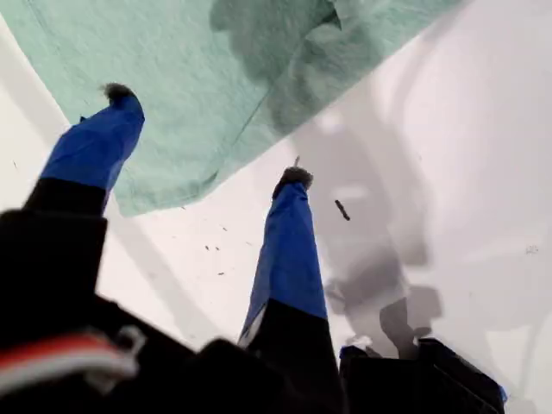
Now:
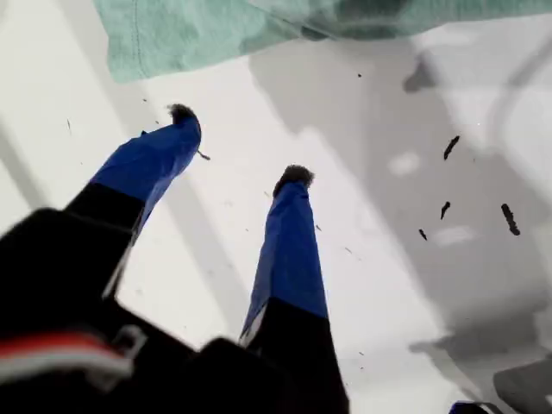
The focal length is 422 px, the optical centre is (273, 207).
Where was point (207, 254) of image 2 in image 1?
[146, 260]
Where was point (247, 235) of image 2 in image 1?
[174, 241]
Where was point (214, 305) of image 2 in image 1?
[160, 303]
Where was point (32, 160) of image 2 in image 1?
out of view
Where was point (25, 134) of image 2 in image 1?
out of view
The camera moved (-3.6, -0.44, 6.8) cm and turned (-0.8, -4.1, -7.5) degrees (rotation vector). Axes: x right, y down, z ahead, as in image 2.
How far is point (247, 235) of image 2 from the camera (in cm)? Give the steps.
Same point in image 1: (174, 241)
Lens distortion: small
Corrected for the turn = (174, 241) rotated by (0.8, 4.1, 7.5) degrees = (202, 224)
Disparity in x = 202 − 247 = -45 px
Pixels from centre = 202 − 273 = -71 px
Depth = (focal length × move right − pixels from centre × move ahead) / disparity = (422 × (-3.6) − (-71) × 6.8) / (-45) = (-1519.2 − (-482.8)) / (-45) = -1036.4 / (-45) = 23.0 cm
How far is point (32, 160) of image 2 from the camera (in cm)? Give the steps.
Same point in image 1: out of view, so can't triangulate
Depth by eye ≈ 29.5 cm
